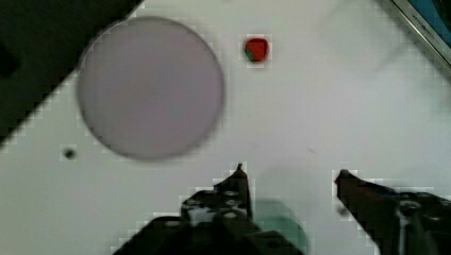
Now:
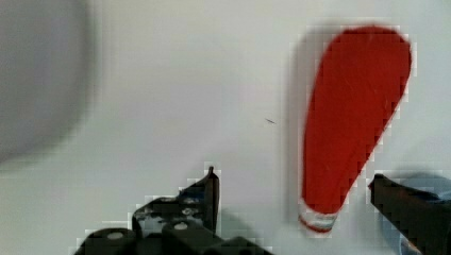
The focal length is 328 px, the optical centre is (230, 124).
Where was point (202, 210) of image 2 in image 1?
on the gripper
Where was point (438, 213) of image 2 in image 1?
on the gripper
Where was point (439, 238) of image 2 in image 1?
on the gripper
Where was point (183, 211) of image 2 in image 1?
on the gripper
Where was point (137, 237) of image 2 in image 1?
on the gripper
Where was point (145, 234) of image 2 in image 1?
on the gripper
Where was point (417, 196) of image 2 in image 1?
on the gripper
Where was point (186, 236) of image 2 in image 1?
on the gripper
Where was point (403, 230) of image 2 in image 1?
on the gripper
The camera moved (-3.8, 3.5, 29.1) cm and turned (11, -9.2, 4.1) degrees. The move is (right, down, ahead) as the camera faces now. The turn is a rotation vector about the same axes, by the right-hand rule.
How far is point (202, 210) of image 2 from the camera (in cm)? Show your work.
Same point in image 1: it moves with the camera, so can't triangulate
Depth by eye: about 11.6 cm
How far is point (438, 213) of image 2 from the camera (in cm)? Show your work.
Same point in image 1: it moves with the camera, so can't triangulate
Depth by eye: about 11.9 cm
